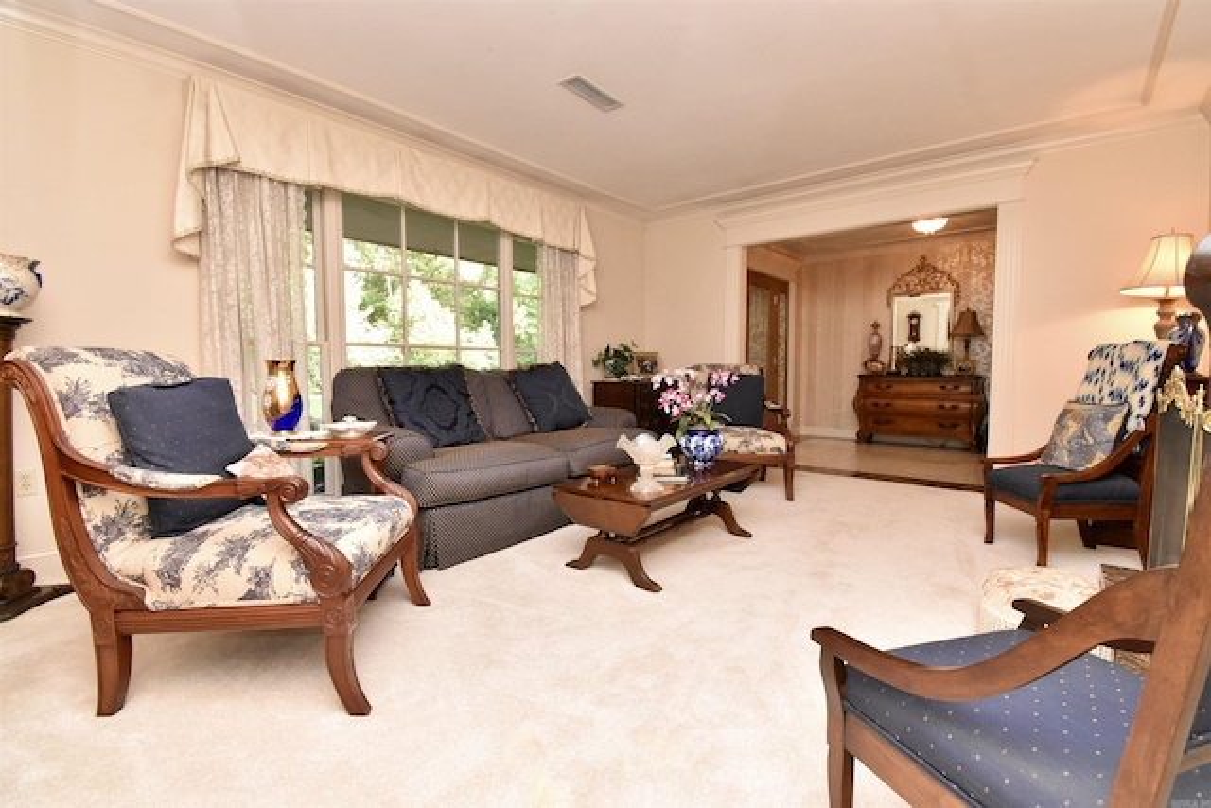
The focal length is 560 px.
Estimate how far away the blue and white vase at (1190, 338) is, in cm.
306.4
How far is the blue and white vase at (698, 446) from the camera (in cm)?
290.6
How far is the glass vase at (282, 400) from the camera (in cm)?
229.9
